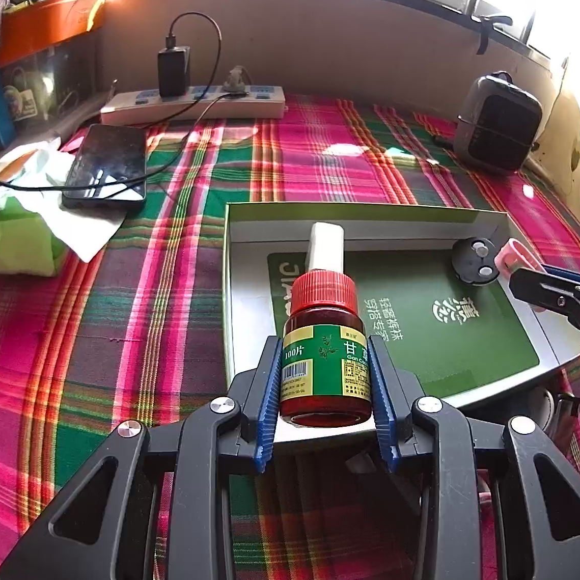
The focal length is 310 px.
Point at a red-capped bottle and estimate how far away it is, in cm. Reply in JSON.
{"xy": [324, 367], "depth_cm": 9.5}
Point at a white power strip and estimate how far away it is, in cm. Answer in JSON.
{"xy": [140, 107], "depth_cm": 31.7}
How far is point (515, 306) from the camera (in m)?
0.223
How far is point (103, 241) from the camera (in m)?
0.183
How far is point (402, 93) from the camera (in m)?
0.502
